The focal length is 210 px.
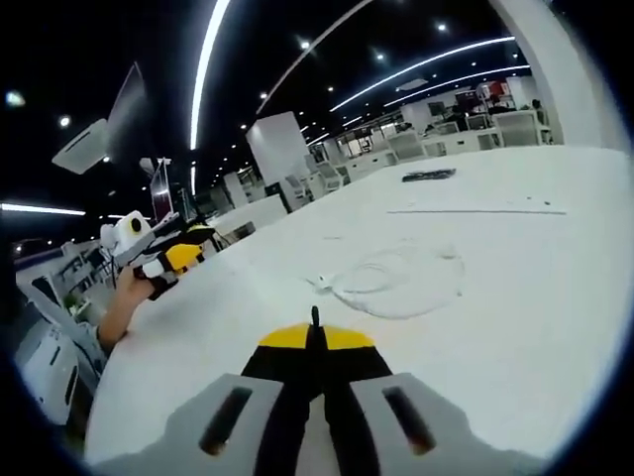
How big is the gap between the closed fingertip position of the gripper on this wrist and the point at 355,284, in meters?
0.07

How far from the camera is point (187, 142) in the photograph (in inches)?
144.14

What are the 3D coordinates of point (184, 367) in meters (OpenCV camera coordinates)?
(-0.129, 0.130, 0.145)

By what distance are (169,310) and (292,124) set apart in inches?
203.25

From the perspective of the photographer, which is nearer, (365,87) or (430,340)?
(430,340)

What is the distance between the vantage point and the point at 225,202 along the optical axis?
17.789 feet

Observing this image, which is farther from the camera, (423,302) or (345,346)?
(423,302)

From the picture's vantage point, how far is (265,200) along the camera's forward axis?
6.912 ft

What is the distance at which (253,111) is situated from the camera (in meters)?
3.98

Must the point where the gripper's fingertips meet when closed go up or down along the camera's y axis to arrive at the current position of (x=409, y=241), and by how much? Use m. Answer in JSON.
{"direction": "up", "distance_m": 0.048}

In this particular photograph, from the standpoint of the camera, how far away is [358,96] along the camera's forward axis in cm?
458.1

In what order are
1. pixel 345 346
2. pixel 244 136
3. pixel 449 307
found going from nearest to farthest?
1. pixel 345 346
2. pixel 449 307
3. pixel 244 136

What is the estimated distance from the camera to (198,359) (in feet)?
0.50

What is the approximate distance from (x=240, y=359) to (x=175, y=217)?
71.8 centimetres

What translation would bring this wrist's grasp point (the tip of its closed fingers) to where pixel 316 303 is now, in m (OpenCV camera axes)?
(-0.011, 0.007, 0.058)

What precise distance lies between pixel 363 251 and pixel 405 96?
5.98 metres

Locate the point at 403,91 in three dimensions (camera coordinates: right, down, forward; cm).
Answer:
(233.9, -384.0, 426.9)

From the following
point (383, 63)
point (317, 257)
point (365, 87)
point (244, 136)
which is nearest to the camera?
point (317, 257)

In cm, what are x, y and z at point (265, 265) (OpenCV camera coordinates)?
(-8.2, 4.9, 33.4)

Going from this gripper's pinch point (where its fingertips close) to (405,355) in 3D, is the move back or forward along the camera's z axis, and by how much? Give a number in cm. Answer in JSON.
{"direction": "back", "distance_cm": 2.8}

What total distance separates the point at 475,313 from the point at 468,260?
0.210 ft

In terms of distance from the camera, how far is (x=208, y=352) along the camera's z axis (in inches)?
6.34

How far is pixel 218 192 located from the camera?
5344mm

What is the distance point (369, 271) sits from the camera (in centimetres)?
20.2

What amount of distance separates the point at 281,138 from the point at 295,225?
463.4 centimetres

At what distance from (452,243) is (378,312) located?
0.11 metres

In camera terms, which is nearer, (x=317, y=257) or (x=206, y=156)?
(x=317, y=257)
